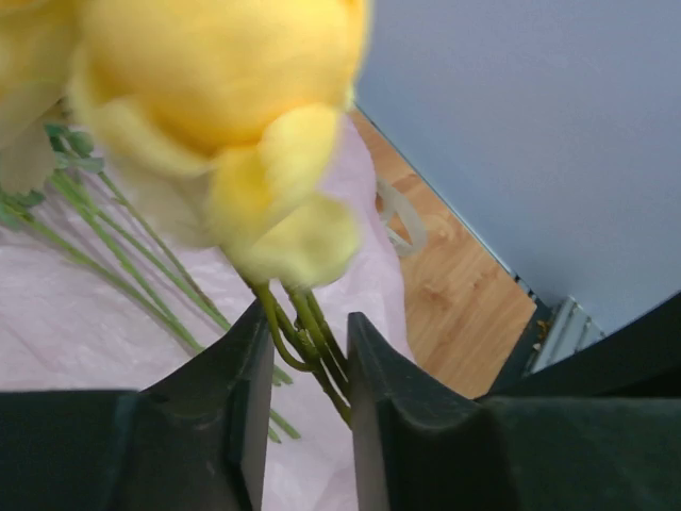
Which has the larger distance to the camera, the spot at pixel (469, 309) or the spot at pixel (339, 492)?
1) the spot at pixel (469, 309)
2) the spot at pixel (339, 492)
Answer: 1)
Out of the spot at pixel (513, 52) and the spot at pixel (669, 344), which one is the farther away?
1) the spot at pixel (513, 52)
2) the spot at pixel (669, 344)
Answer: 1)
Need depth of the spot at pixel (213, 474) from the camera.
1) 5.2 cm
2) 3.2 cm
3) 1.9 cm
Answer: 1)
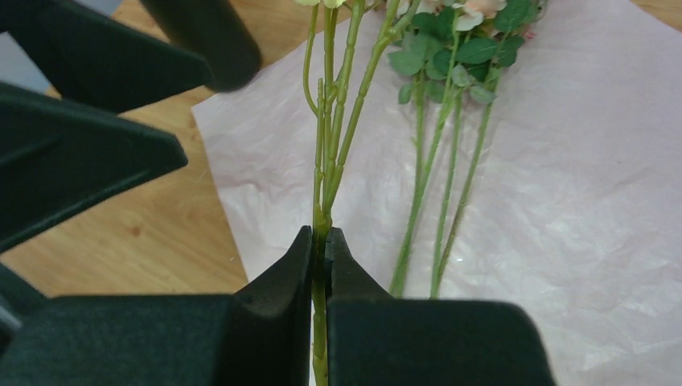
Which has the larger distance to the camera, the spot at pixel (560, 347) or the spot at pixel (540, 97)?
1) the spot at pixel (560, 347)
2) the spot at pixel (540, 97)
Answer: 2)
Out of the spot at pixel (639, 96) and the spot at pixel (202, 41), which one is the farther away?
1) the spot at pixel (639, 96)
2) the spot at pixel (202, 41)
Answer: 2)
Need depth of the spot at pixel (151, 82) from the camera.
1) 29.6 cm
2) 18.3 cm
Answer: 2)
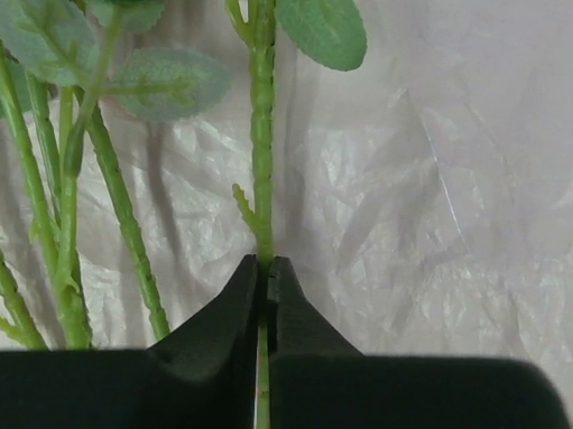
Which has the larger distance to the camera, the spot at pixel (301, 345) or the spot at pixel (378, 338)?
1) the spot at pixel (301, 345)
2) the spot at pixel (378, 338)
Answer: 2)
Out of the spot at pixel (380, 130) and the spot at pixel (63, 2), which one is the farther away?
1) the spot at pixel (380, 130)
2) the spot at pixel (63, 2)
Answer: 1)
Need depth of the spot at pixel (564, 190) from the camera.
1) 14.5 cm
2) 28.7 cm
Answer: 1)
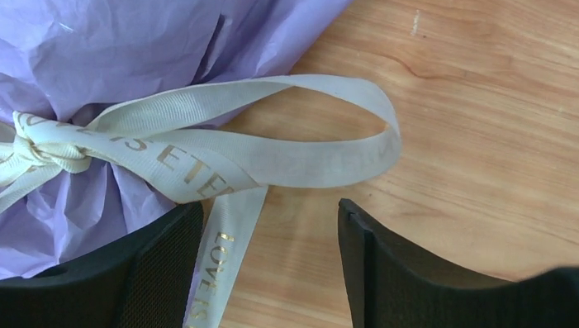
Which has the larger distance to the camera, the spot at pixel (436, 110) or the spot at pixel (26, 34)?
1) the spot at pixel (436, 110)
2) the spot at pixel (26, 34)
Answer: 1)
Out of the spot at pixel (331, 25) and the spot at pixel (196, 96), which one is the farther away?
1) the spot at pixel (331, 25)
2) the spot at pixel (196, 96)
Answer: 1)
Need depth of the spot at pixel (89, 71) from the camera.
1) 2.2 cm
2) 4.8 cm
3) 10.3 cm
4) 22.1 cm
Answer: 3)
